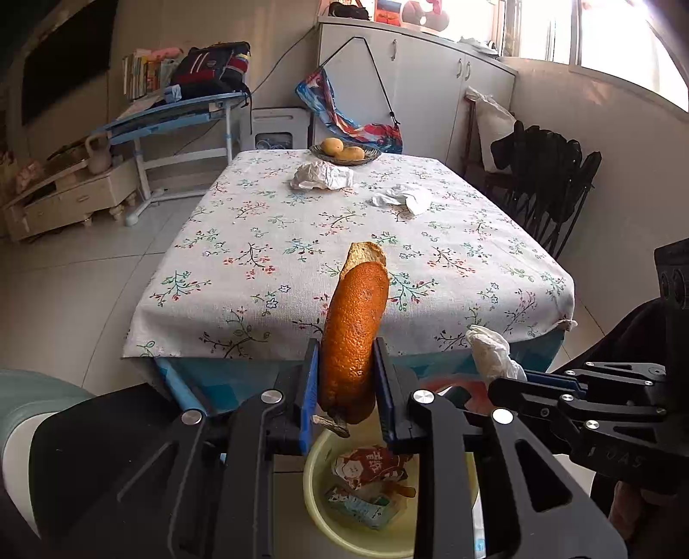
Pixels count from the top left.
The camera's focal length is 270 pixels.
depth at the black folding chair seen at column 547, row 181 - 776 mm
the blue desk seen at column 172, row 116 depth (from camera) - 835 mm
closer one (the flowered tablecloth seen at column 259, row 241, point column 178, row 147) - The flowered tablecloth seen at column 259, row 241
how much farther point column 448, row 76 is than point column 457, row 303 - 839 mm
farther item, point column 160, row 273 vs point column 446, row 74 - Point column 446, row 74
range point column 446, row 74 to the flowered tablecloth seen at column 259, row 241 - 1487 mm
